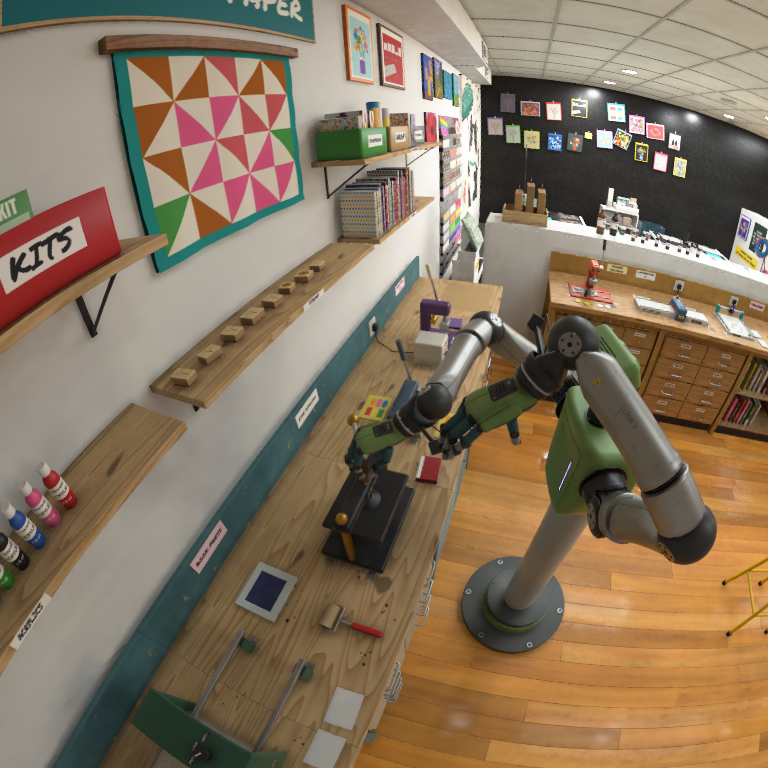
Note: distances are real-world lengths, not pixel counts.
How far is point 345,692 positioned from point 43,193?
1257mm

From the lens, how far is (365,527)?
101.5 centimetres

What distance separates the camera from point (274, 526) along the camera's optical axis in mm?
1175

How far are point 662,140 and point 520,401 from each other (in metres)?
6.387

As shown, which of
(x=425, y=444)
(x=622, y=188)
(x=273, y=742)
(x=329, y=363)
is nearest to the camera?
(x=273, y=742)

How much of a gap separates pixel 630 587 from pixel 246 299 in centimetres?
230.0

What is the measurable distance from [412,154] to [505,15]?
4.146 feet

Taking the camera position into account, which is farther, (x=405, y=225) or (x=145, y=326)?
(x=405, y=225)

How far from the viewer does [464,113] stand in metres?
3.555

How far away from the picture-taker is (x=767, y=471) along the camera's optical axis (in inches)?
78.06

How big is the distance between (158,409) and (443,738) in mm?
1728

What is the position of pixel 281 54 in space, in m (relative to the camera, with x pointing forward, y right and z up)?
(0.837, -0.309, 0.994)

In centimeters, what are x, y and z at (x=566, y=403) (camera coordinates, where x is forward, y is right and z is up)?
(94.4, 48.3, -5.2)

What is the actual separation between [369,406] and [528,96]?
5584 mm

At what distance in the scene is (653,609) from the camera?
148.3 centimetres

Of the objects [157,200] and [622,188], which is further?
[622,188]

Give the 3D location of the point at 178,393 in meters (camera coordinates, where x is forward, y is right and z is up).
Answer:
(0.746, -0.439, -0.020)

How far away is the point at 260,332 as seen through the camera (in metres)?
0.923

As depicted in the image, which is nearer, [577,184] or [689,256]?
[689,256]

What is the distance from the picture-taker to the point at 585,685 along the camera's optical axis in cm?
126.2

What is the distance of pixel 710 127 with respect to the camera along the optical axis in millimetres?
3375

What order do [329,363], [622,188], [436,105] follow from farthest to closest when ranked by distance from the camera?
[622,188] → [436,105] → [329,363]

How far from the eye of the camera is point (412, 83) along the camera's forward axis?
76.92 inches
